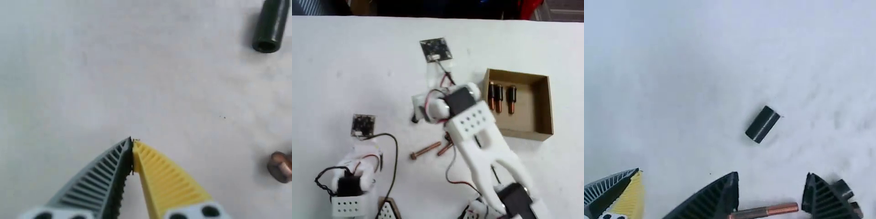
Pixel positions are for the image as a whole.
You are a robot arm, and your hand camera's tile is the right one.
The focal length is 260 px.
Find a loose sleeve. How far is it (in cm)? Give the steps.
Pixel: (762, 124)
Edges: (751, 139), (773, 110)
Size in the image = √((773 − 751)² + (139 − 110)²) = 36 px
Physical size ≈ 3.4 cm
Depth = focal length × physical size ÷ size in the image = 260 × 3.4 ÷ 36 = 24.6 cm
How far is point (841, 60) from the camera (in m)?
0.247
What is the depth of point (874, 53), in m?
0.242
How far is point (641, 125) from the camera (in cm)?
28.1
